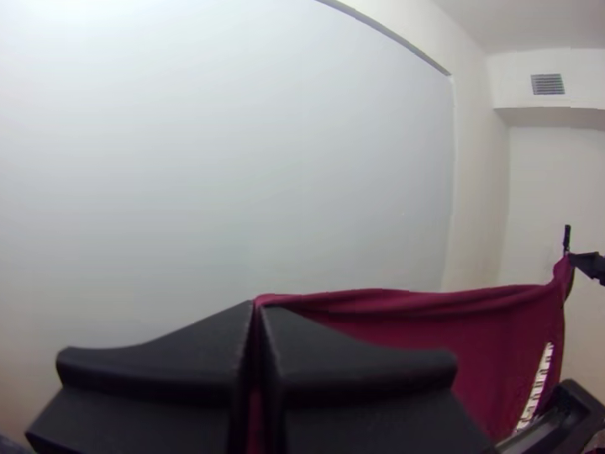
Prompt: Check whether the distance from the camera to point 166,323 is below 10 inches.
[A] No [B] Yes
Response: A

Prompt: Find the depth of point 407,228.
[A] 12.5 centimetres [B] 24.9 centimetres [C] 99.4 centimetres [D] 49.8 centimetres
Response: C

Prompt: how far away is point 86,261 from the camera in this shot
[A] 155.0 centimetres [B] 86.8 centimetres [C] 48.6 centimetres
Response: C

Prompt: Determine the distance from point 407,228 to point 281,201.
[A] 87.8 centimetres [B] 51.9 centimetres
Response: B

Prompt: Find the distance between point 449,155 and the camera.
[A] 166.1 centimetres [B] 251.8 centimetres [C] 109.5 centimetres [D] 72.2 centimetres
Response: C

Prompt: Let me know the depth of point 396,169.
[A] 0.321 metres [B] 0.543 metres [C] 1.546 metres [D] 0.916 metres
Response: D

